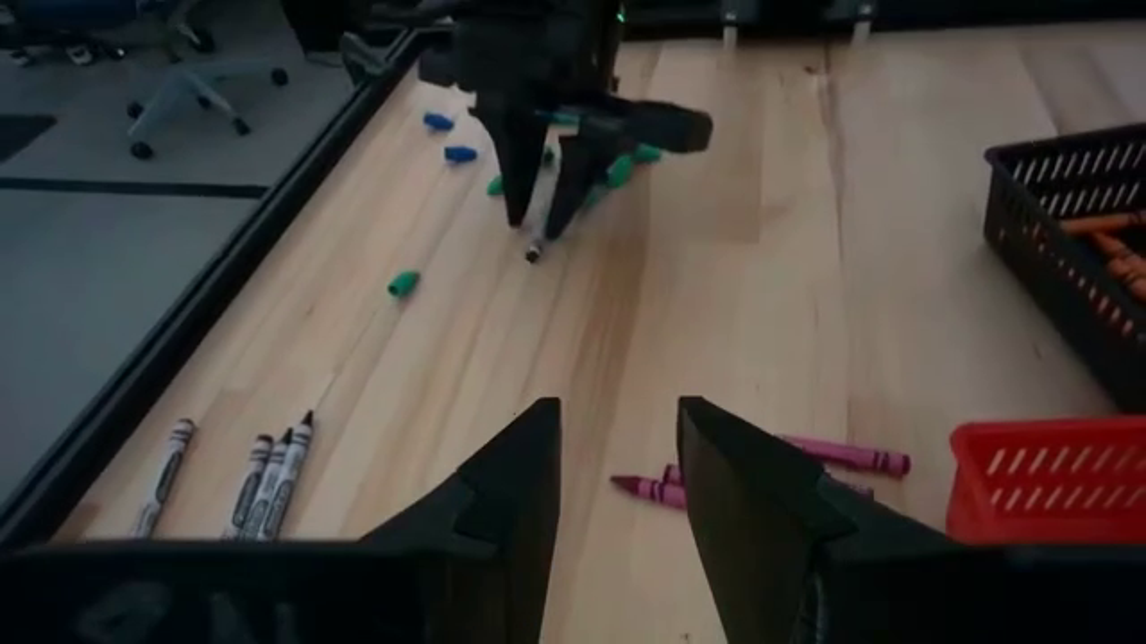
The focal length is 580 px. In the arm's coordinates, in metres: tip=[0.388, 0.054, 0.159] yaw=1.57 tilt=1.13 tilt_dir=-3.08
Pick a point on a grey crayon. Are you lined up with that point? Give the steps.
Grey crayon: pixel (305, 430)
Going straight down, the gripper lands: below the picture
Error right in the picture: about -0.178 m
Error up in the picture: about 0.115 m
Picture right, in the arm's axes = (cos(yaw), sin(yaw)) = (cos(1.57), sin(1.57)) = (0.001, 1.000)
Picture up, in the arm's axes = (-sin(yaw), cos(yaw)) = (-1.000, 0.001)
Move = error right * picture right + error up * picture up = -0.178 * (0.001, 1.000) + 0.115 * (-1.000, 0.001) = (-0.115, -0.178) m
New position = tip + move = (0.388, 0.054) + (-0.115, -0.178) = (0.273, -0.124) m
Length of the move = sqrt((-0.115)^2 + (-0.178)^2) = 0.212 m
Lined up (within 0.02 m)? 0.212 >= 0.02, so no
